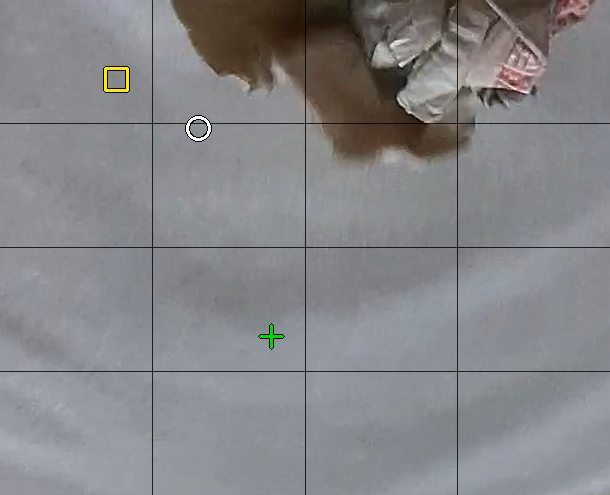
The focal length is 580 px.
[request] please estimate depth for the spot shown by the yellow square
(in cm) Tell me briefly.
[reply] Its depth is about 15.0cm.
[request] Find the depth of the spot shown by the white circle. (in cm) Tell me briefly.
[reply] About 15.8cm.
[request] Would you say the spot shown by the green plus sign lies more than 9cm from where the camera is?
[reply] Yes.
